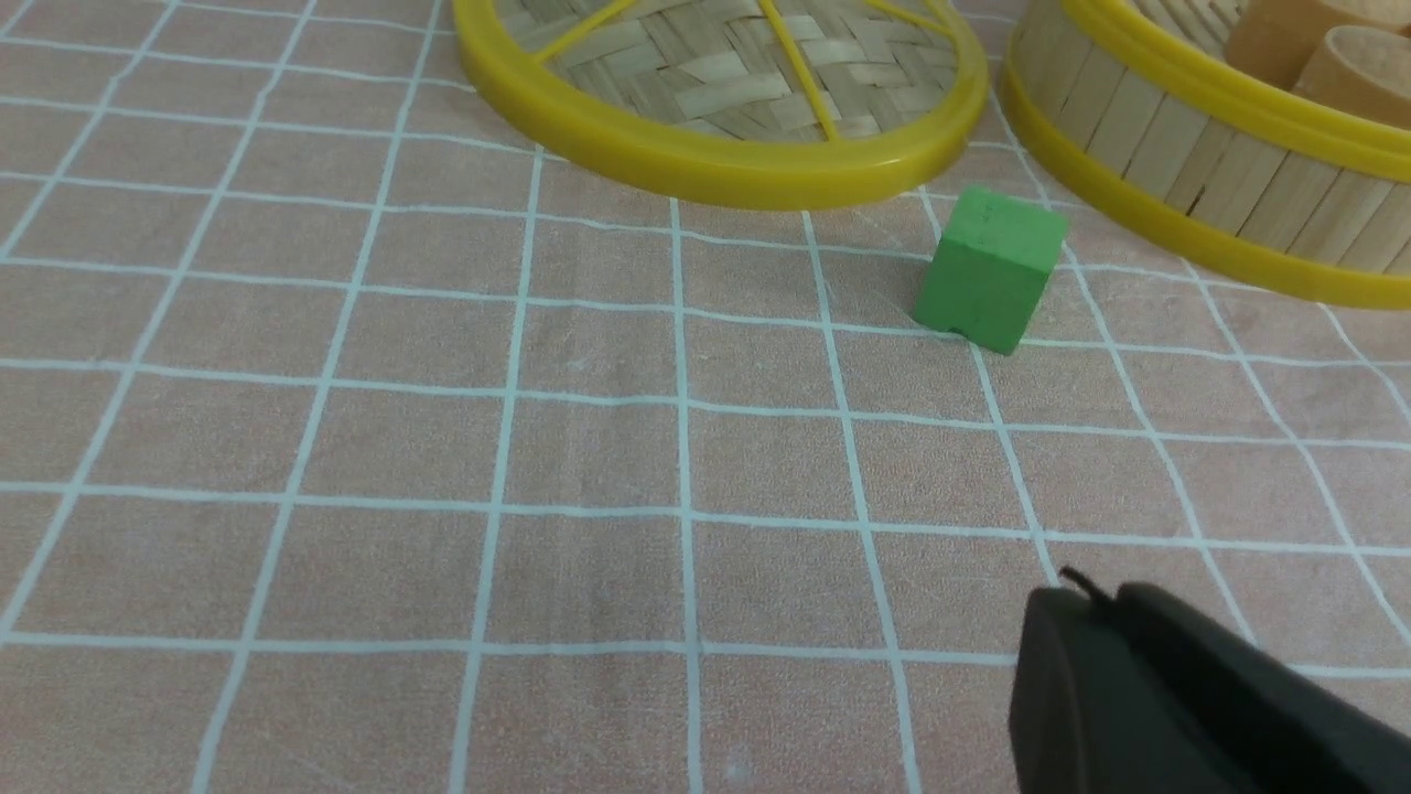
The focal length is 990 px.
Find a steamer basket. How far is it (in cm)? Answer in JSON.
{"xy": [1251, 178], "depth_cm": 35.0}
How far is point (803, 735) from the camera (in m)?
0.220
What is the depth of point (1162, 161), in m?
0.366
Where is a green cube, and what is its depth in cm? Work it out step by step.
Position in the image: (1001, 240)
Opposite edges: (964, 336), (1019, 201)
Size in pixels = sqrt((1019 - 964)^2 + (336 - 201)^2) = 146 px
Physical size ≈ 4.6 cm
Depth = focal length * physical size / size in pixels = 990 * 4.6 / 146 = 31.2 cm
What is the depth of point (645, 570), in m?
0.243
